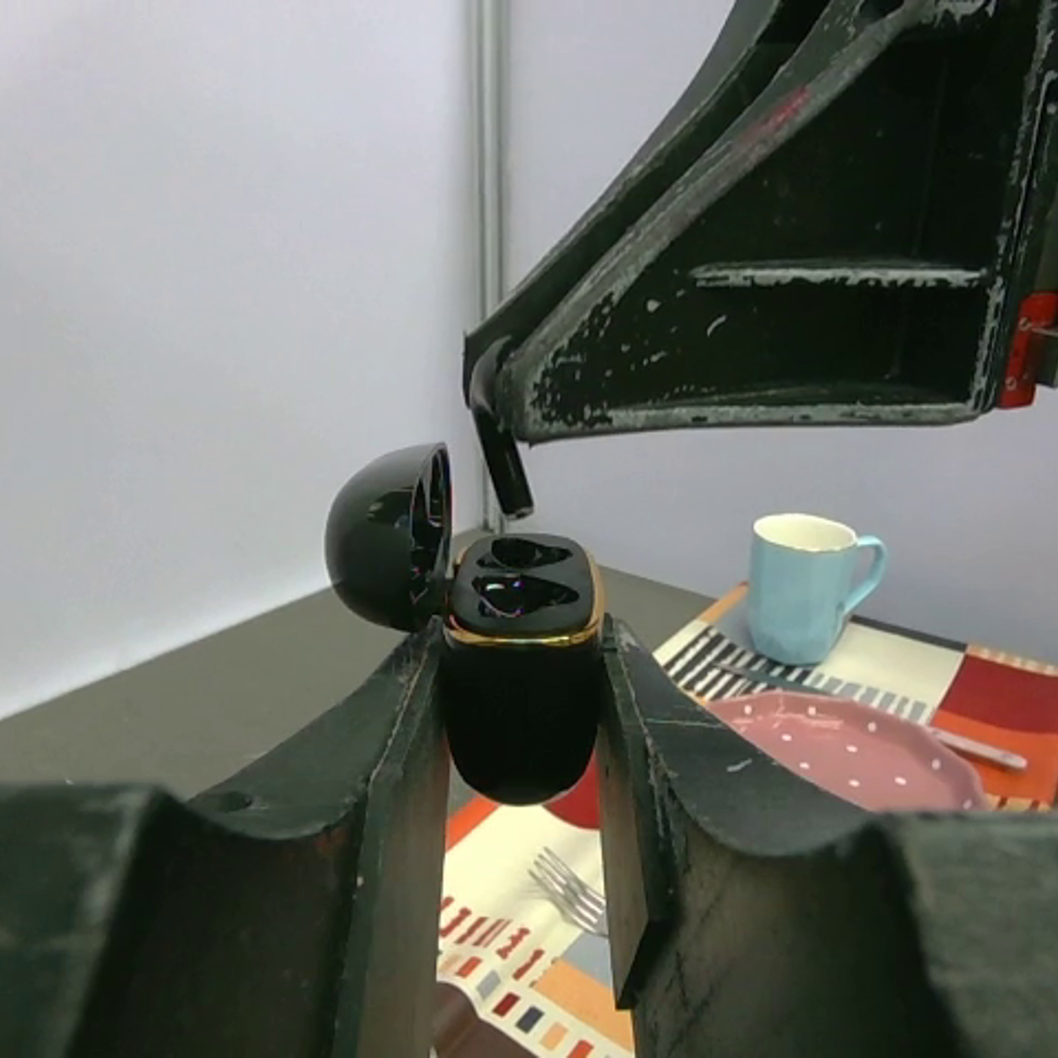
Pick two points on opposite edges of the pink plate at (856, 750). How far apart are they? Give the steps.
Physical size ≈ 18.1 cm
Opposite edges: (715, 701), (984, 800)
Size in the image = √((984 − 715)² + (800 − 701)²) = 287 px
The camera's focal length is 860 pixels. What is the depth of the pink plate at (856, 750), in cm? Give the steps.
Depth = focal length × physical size ÷ size in the image = 860 × 18.1 ÷ 287 = 54.2 cm
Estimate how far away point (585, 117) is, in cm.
87.8
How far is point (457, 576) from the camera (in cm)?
12.9
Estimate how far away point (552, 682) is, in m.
0.12
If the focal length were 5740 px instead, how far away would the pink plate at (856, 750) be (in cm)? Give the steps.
Depth = focal length × physical size ÷ size in the image = 5740 × 18.1 ÷ 287 = 362.0 cm
